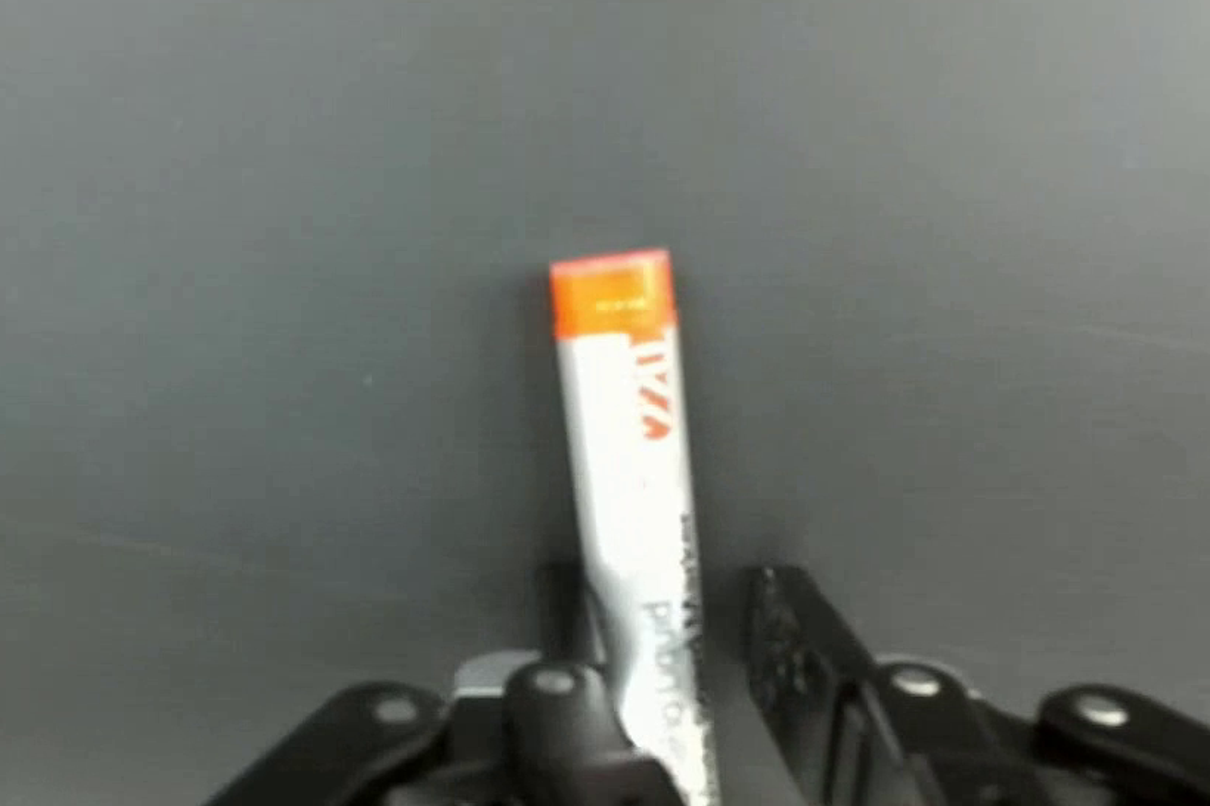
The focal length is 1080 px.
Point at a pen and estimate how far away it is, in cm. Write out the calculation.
Pixel: (632, 467)
Edges: (585, 569), (698, 556)
Span in pixels = √((698 - 585)² + (569 - 556)²) = 114 px
Physical span ≈ 1.6 cm
Distance from the camera = focal length · physical span / span in pixels = 1080 · 1.6 / 114 = 15.2 cm
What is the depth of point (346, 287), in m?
0.157
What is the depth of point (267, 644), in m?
0.172
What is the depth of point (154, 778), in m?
0.178
